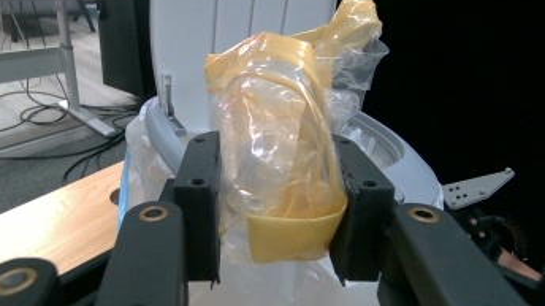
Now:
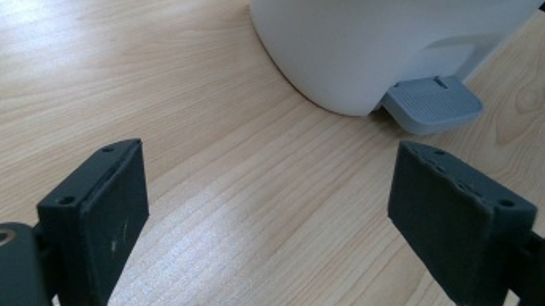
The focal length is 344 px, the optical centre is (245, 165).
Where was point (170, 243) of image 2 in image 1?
out of view
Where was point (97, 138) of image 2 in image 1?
out of view
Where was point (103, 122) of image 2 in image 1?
out of view
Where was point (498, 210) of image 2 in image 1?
on the gripper
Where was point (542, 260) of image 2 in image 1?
on the gripper
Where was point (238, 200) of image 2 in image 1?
out of view
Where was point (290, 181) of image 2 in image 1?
out of view
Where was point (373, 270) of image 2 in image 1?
out of view
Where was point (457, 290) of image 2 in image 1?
on the gripper
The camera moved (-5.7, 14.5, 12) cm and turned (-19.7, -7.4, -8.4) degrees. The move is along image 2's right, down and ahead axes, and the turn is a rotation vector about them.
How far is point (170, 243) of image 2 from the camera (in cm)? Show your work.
Same point in image 1: out of view, so can't triangulate
Depth ~ 17.5 cm
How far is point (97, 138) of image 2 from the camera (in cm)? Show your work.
Same point in image 1: out of view, so can't triangulate
Depth ~ 20.5 cm
